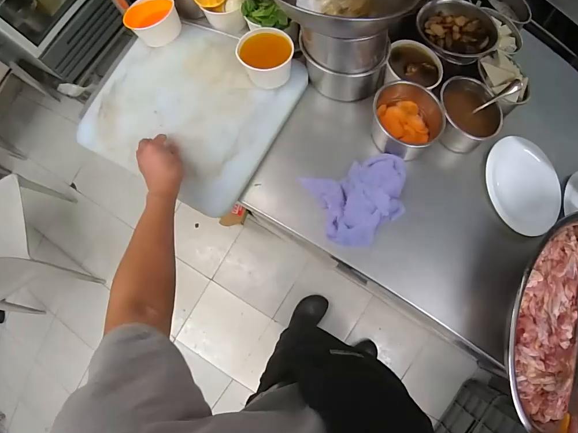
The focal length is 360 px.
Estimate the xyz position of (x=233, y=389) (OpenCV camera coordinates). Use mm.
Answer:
(-204, 689, 1303)

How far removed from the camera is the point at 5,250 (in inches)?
39.04

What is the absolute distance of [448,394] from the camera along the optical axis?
1257mm

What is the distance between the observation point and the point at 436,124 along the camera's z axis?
0.573 m

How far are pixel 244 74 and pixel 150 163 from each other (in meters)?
0.264

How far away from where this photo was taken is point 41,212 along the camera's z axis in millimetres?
1499

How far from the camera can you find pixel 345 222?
1.893 ft

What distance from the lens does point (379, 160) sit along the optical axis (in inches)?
23.48

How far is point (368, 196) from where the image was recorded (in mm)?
566

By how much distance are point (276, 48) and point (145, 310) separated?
1.506ft

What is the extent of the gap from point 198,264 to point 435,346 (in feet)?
3.381

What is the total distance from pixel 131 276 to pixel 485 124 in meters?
0.602

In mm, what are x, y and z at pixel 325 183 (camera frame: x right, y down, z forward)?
(64, -57, 620)

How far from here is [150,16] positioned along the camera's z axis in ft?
2.203

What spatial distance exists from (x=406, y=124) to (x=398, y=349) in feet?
3.331

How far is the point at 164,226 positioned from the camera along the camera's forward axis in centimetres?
47.2

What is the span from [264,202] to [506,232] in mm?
457

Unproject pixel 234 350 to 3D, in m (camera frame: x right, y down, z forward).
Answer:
(-0.206, 0.534, 1.347)
